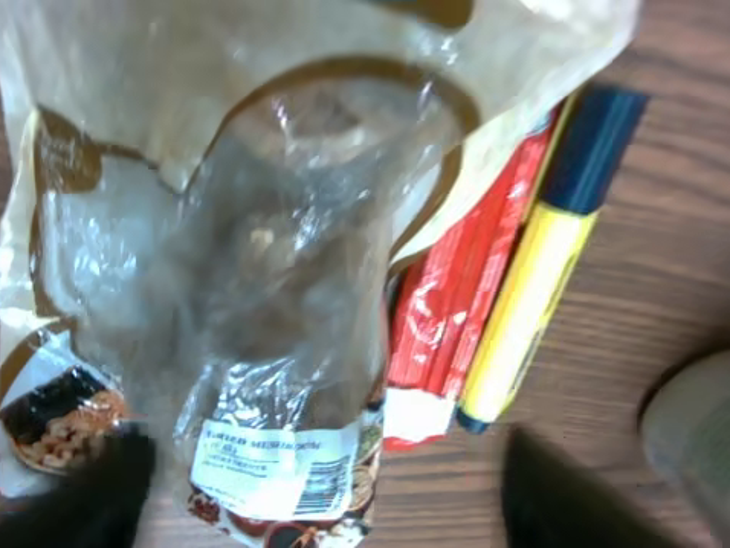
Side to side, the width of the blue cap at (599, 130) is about 0.6 inches.
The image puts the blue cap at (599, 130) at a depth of 4.9 inches.
